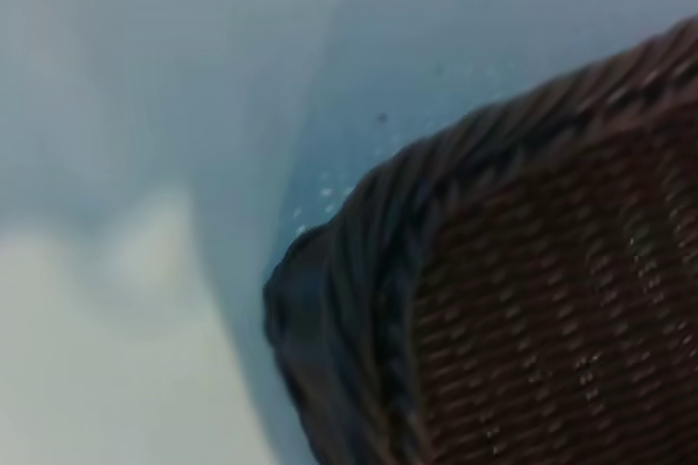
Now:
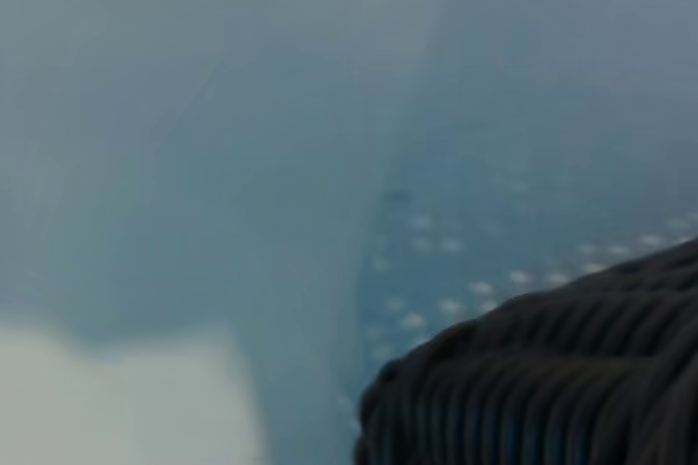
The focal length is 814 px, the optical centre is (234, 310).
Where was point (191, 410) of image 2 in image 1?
[192, 275]
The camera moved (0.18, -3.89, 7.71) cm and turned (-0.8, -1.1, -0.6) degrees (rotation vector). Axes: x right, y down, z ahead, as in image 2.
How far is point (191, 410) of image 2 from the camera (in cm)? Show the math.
Same point in image 1: (192, 275)
Lens distortion: small
Without the rotation = (192, 275) rotated by (0.8, 1.1, 0.6) degrees = (208, 263)
Parallax in y = 263 - 410 = -147 px
Pixels from centre = 263 - 310 = -47 px
Depth = (focal length · move down - pixels from centre · move ahead) / parallax = (814 · (-3.89) - (-47) · 7.71) / (-147) = (-3166.46 - (-362.37)) / (-147) = -2804.09 / (-147) = 19.1 cm
